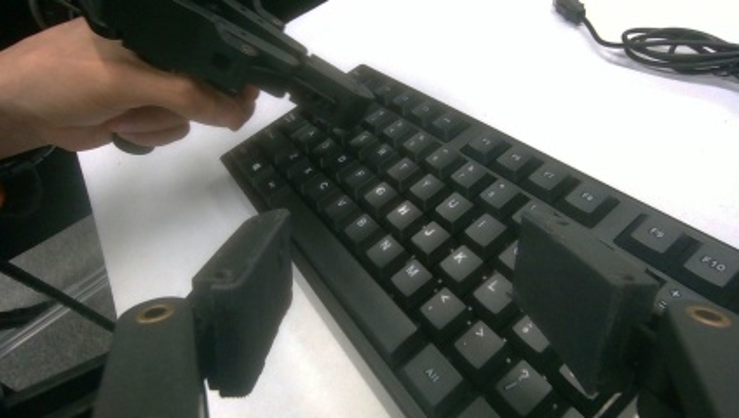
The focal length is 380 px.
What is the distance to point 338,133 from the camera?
9.29 inches

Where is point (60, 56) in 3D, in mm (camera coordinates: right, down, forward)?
(-146, -72, 178)

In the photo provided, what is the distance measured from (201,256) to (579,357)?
0.207 metres

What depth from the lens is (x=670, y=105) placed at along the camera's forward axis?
0.699ft

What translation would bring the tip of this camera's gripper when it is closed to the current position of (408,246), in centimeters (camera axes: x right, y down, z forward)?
(1.0, 1.1, 6.3)

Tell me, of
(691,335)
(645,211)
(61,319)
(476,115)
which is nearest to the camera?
(691,335)

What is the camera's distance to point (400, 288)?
0.517ft

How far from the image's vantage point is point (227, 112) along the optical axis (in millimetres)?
198

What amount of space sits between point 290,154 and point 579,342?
196 mm

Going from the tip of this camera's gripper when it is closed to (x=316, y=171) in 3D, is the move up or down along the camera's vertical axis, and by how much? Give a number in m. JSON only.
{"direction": "up", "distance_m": 0.028}

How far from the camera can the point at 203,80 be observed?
0.185 meters

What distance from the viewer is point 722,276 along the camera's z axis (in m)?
0.128

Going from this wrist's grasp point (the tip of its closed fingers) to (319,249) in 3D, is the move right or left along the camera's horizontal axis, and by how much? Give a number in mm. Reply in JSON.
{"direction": "left", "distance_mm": 33}

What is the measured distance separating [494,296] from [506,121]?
0.135 m

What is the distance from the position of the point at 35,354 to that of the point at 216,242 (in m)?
1.193

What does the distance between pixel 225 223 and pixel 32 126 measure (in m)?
0.109

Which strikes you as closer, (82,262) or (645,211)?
(645,211)

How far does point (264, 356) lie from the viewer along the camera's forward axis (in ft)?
0.257

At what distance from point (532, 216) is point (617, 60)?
22.7cm

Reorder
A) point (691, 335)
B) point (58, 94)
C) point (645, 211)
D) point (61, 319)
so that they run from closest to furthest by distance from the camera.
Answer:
point (691, 335) < point (645, 211) < point (58, 94) < point (61, 319)

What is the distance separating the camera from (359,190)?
20.1 centimetres

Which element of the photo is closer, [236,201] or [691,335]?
[691,335]

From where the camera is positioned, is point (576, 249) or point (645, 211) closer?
point (576, 249)

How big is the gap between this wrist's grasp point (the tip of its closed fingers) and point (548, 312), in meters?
0.045

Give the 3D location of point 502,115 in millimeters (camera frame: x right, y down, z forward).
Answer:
(86, -60, 242)

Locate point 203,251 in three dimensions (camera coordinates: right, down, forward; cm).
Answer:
(-10.0, 2.6, 22.8)

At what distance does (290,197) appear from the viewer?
0.213 metres
